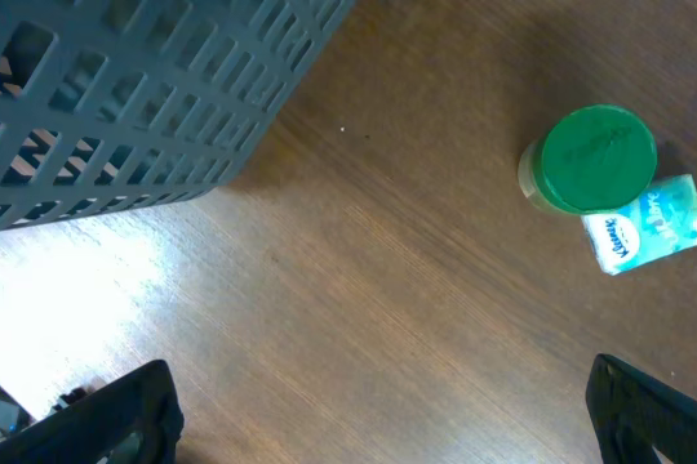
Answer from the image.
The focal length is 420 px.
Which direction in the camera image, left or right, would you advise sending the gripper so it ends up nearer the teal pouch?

right

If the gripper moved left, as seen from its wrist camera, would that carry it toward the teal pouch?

no

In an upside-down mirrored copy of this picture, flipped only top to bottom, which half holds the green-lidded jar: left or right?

right

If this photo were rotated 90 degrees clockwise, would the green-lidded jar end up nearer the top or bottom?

bottom

